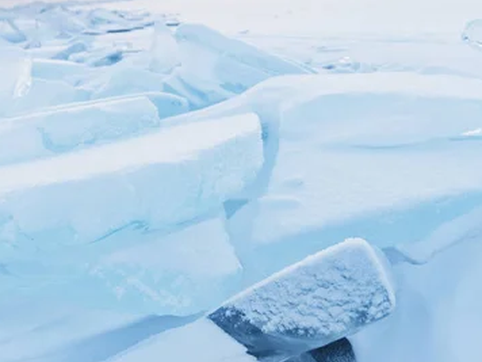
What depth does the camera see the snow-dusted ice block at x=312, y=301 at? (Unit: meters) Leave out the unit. 1.57
